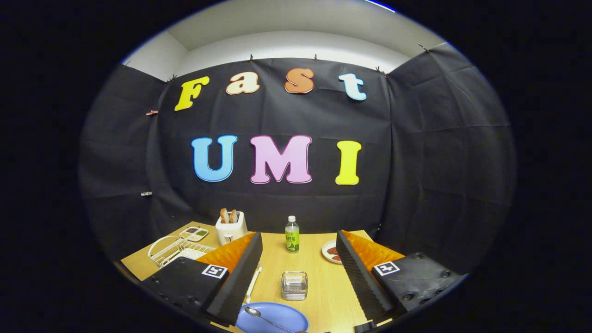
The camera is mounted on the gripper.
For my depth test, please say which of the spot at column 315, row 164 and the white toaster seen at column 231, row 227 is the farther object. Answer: The spot at column 315, row 164.
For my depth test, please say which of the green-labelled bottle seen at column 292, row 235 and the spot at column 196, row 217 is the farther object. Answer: The spot at column 196, row 217.
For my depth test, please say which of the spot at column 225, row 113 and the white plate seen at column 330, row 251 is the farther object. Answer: The spot at column 225, row 113.
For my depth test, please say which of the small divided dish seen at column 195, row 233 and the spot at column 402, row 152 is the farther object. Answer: The spot at column 402, row 152.
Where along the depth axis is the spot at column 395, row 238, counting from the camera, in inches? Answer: Approximately 32.5 in.
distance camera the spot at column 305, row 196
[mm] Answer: Approximately 867 mm.
